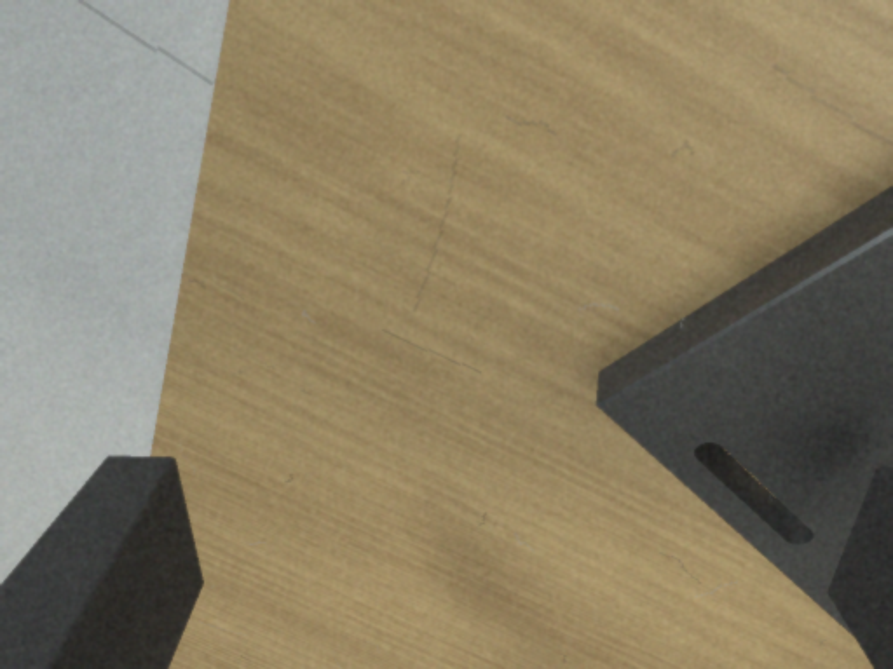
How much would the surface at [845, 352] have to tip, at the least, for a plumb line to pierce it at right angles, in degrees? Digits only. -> 0
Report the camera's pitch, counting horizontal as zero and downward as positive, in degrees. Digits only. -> 52
